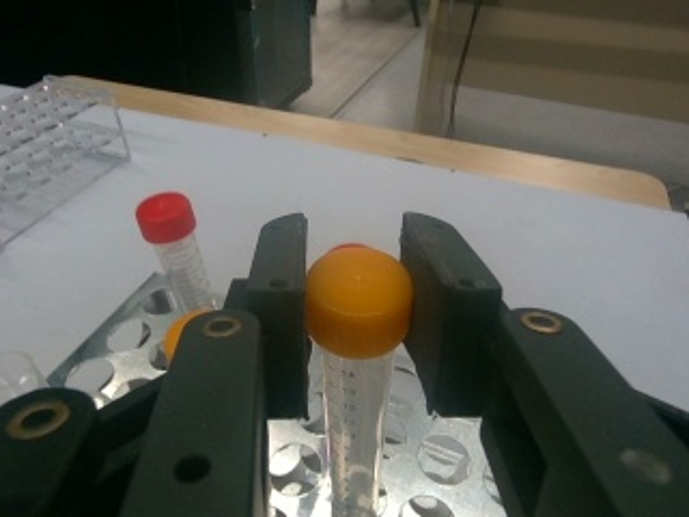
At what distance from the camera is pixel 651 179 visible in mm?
490

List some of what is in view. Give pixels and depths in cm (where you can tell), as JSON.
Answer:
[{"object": "red-capped tube", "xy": [175, 253], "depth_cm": 17.8}, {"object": "orange-capped tube", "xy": [352, 356]}]

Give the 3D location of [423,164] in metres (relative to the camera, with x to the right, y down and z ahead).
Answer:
(0.083, -0.100, 0.505)

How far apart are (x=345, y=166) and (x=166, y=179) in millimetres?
170

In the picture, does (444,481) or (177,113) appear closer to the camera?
(444,481)

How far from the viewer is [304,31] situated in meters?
1.991

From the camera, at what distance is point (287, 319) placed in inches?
3.01

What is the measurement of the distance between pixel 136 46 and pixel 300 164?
1.236 meters

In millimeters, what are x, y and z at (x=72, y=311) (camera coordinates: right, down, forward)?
(-185, 36, 307)

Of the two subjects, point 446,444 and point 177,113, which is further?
point 177,113

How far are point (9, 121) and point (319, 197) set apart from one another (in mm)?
264

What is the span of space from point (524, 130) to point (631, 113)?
26.90 inches

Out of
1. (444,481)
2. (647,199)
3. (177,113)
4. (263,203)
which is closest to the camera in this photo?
(444,481)

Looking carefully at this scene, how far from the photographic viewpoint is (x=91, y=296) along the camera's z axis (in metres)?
0.318

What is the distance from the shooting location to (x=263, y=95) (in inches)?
71.11

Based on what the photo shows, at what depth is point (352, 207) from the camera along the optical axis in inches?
16.01

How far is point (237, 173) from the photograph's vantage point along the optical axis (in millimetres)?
444

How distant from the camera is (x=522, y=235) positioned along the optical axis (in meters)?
0.384
